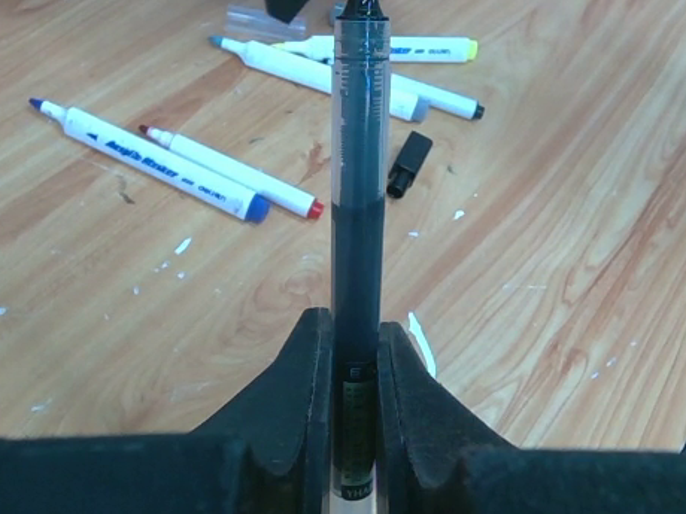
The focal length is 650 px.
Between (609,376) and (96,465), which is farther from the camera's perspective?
(609,376)

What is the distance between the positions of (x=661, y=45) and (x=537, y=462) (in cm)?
43.5

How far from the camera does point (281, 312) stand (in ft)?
0.85

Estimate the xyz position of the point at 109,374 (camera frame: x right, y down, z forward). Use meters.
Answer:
(-0.084, 0.042, 0.234)

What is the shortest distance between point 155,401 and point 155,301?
0.04 metres

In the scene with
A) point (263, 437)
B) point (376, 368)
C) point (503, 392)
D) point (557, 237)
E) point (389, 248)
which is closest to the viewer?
point (263, 437)

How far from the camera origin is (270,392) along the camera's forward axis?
0.318 feet

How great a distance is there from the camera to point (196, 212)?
0.27 m

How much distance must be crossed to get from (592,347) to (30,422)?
22.5 cm

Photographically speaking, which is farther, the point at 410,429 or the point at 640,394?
the point at 640,394

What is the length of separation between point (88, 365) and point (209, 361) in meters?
0.04

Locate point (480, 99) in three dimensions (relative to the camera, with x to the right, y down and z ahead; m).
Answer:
(0.074, -0.084, 0.340)

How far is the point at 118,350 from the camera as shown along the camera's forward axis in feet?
0.78

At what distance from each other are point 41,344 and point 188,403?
0.06 metres

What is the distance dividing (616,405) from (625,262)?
74 mm

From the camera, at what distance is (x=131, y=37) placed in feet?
1.02

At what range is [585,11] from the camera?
1.303ft

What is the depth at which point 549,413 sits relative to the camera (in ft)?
0.86

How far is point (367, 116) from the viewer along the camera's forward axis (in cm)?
10.6

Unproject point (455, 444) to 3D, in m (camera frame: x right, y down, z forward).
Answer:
(0.014, 0.023, 0.077)

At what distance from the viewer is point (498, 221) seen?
0.30 m

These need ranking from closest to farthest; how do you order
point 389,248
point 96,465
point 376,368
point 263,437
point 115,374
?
point 96,465 → point 263,437 → point 376,368 → point 115,374 → point 389,248

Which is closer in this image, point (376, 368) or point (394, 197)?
point (376, 368)
